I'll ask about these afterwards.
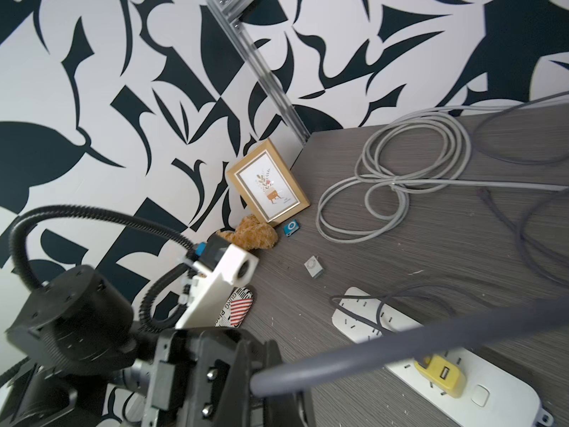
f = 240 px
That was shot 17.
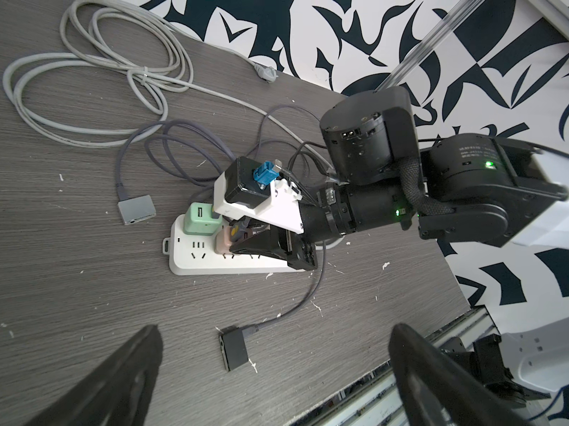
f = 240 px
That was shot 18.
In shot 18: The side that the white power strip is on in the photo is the left.
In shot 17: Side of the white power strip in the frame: right.
